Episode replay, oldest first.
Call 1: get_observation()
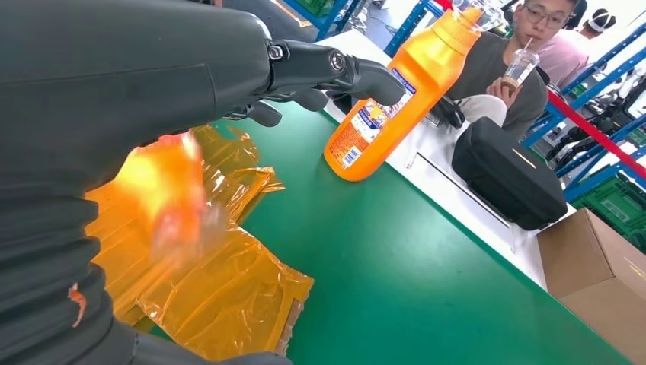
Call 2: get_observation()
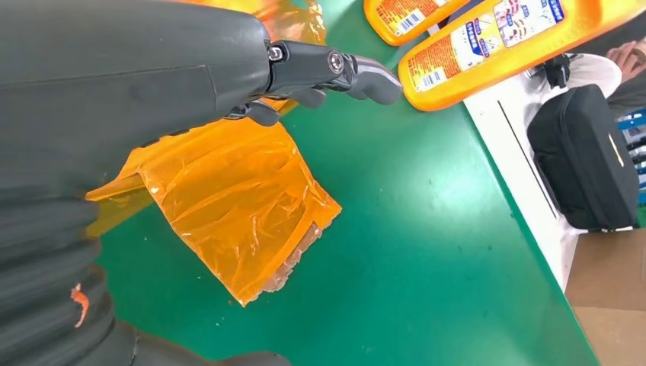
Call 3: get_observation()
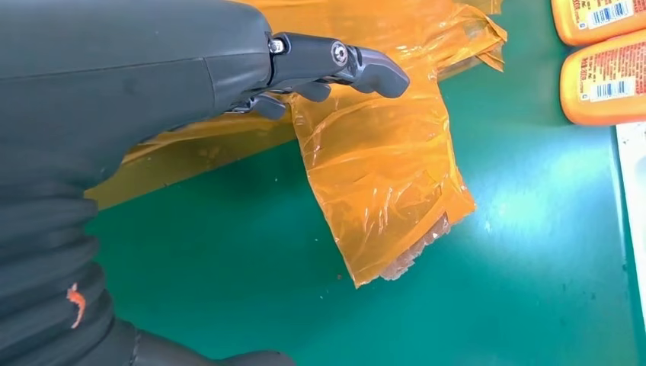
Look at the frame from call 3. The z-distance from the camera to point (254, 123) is 7.1 inches.
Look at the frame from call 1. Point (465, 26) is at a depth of 14.6 inches.
